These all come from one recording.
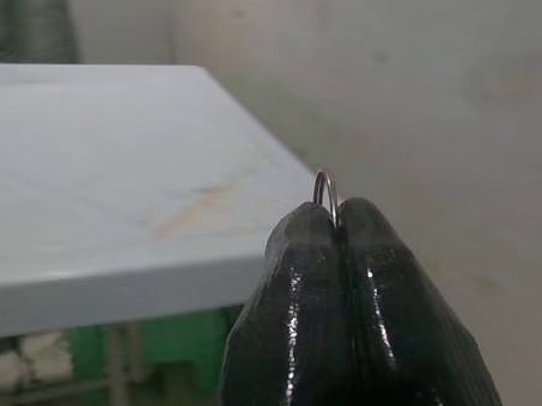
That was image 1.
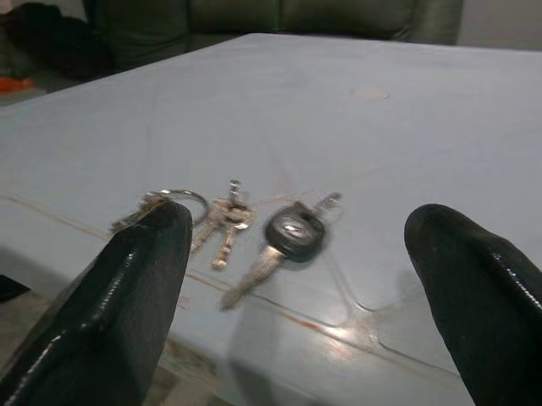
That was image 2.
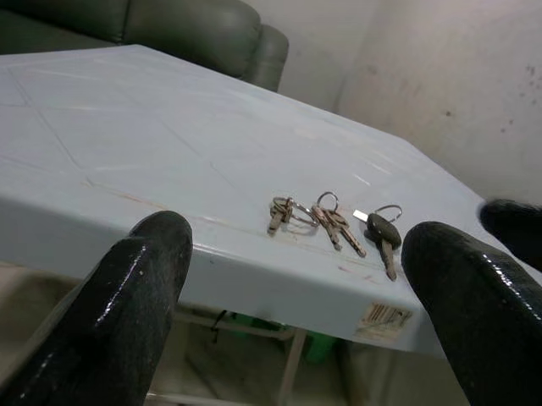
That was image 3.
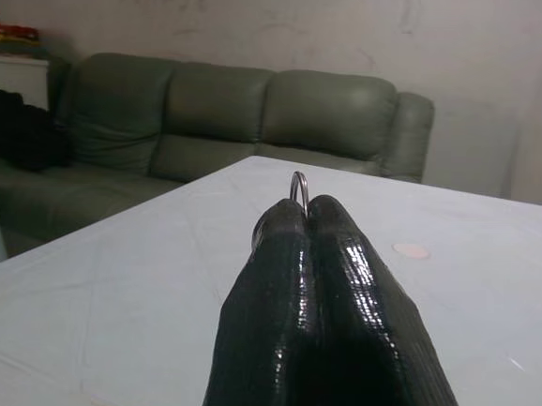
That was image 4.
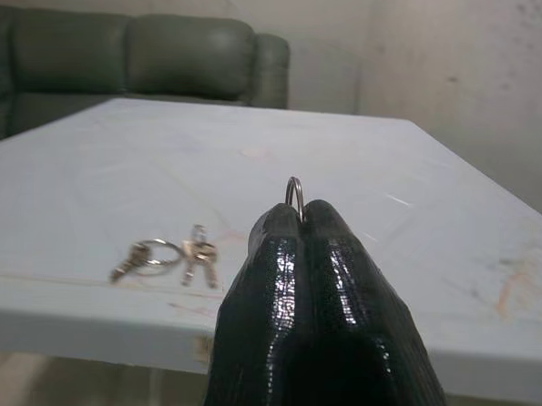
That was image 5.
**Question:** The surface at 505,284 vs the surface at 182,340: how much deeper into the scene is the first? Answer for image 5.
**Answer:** by 2.6 inches

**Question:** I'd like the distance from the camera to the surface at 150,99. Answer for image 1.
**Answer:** Close to 31.8 inches.

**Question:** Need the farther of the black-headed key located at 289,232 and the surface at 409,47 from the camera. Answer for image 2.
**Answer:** Looks like the surface at 409,47.

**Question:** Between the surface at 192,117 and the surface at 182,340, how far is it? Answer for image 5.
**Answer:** roughly 27.4 inches

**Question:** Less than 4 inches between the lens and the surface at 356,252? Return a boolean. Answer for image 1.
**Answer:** true

